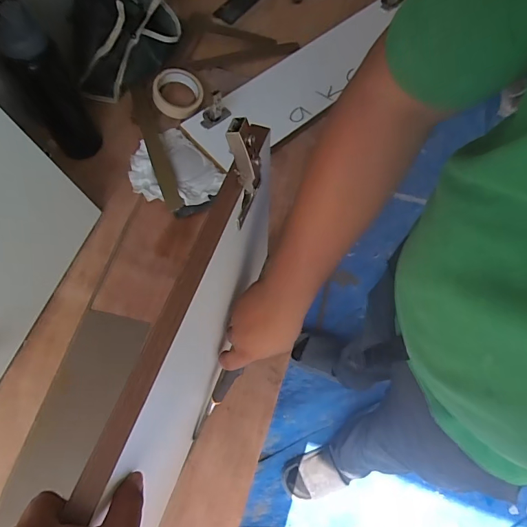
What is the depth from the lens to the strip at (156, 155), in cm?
75.9
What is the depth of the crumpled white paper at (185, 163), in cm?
73.8
